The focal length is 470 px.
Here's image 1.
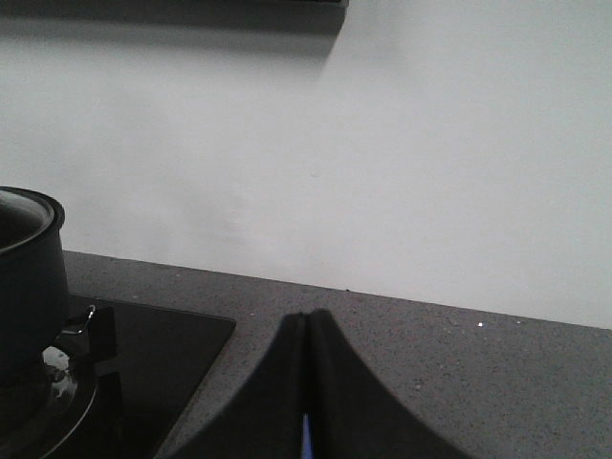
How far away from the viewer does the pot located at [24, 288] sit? Around 11.5 inches.
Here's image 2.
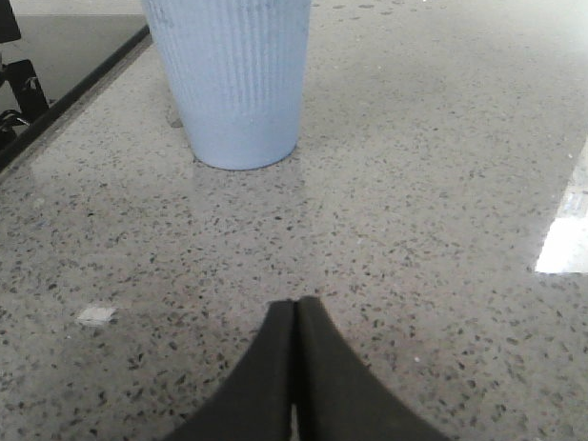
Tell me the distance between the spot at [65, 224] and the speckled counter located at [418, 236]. 5.9 inches or so.
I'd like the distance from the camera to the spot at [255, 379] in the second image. I'd estimate 2.8 inches.
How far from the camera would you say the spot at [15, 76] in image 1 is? I'd say 21.2 inches.
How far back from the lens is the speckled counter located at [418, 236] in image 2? I'd estimate 7.5 inches.
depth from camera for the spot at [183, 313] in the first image Its depth is about 19.0 inches.
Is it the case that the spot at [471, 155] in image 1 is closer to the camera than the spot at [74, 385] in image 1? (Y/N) N.
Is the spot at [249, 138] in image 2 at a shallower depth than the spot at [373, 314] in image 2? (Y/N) N.
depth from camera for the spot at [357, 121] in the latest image Somewhere near 10.6 inches.
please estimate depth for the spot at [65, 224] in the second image 8.0 inches from the camera.
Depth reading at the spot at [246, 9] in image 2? It's roughly 7.2 inches from the lens.
